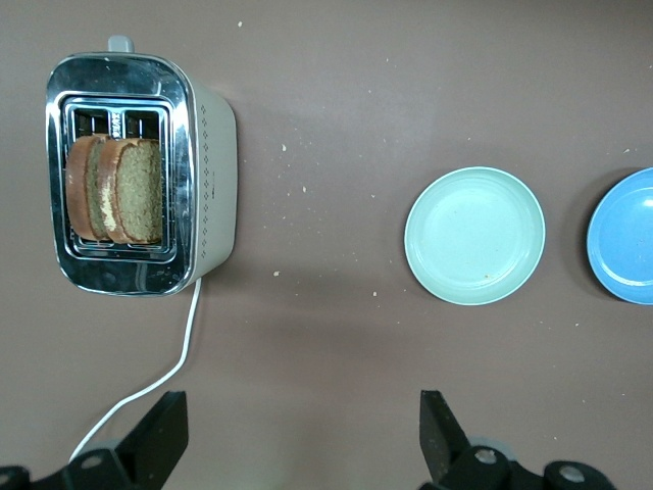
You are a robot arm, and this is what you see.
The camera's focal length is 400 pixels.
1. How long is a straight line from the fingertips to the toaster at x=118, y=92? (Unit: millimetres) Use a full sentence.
The toaster at x=118, y=92 is located 365 millimetres from the end effector's fingertips.
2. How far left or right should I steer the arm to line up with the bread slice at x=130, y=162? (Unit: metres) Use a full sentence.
In the left-right direction, the bread slice at x=130, y=162 is displaced from the claw by 0.181 metres left.
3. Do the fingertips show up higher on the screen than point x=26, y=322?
No.
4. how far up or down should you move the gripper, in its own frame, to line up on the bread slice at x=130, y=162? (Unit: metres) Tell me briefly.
Shift 0.126 metres up.
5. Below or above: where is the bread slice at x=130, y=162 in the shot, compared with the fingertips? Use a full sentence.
The bread slice at x=130, y=162 appears above the fingertips in the shot.
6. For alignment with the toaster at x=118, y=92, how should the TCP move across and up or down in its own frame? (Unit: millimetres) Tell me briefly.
Go 196 millimetres left and 196 millimetres up.
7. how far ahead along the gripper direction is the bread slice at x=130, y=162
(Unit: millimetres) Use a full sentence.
The fingertips would draw level with the bread slice at x=130, y=162 after a forward move of 223 millimetres.
